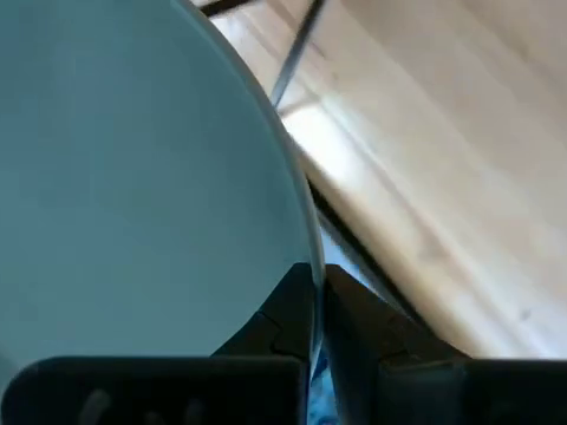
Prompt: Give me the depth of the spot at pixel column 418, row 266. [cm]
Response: 39.3 centimeters.

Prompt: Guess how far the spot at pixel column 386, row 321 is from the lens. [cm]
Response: 7.1 centimeters.

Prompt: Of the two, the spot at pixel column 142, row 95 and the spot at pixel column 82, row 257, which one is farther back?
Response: The spot at pixel column 82, row 257.

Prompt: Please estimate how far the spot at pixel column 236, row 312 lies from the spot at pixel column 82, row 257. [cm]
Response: 6.9 centimeters.

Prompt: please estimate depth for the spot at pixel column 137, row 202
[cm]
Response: 13.4 centimeters.

